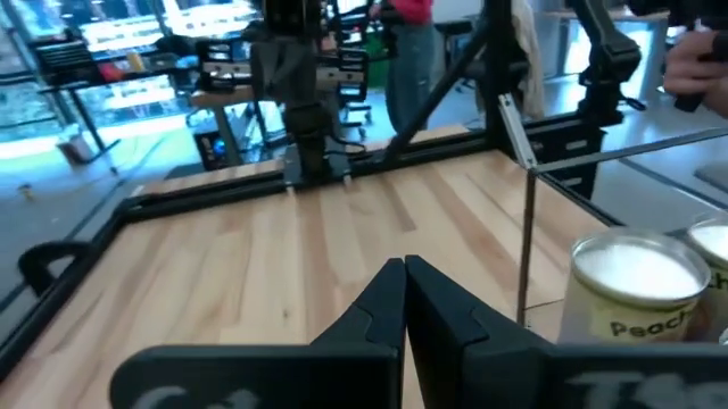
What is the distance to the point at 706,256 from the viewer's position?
0.214 meters

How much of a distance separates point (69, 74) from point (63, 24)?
41.1 cm

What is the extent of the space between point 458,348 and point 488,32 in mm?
690

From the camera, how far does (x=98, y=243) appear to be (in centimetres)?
57.7

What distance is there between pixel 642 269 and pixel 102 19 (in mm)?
4221

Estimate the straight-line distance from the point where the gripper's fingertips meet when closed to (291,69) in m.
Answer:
0.322

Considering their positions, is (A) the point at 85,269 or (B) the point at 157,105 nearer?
(A) the point at 85,269

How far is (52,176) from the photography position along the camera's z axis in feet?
11.063

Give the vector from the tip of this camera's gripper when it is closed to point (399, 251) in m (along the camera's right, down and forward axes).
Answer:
(0.032, 0.039, 0.380)

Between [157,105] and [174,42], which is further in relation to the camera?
[157,105]

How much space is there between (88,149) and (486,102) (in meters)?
4.159

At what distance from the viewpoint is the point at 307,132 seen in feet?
2.114

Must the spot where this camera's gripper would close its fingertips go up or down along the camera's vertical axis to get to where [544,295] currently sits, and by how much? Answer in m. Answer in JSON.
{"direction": "down", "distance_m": 0.074}

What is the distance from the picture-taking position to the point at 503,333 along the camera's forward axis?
0.062 meters

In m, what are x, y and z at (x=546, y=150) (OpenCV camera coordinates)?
(0.367, -0.118, 0.752)

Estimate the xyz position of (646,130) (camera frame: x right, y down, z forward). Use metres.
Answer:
(1.980, -0.554, 2.587)

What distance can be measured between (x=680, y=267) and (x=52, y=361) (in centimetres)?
57.1

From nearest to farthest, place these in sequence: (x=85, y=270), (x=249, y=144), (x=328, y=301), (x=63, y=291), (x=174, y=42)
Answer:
(x=328, y=301), (x=63, y=291), (x=85, y=270), (x=249, y=144), (x=174, y=42)

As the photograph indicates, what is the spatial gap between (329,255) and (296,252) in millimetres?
51

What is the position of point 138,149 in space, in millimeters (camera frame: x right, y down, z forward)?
(-2336, -598, 3721)

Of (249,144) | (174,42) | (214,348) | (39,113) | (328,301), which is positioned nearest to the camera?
(214,348)

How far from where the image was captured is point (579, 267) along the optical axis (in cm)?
22.0

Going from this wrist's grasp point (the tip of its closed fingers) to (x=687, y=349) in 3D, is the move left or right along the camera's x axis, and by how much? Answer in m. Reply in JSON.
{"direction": "right", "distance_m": 0.021}

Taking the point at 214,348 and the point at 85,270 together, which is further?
the point at 85,270

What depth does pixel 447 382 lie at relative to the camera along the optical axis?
0.067 metres

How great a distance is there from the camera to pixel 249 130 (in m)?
2.924

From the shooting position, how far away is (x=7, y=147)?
3.722 metres
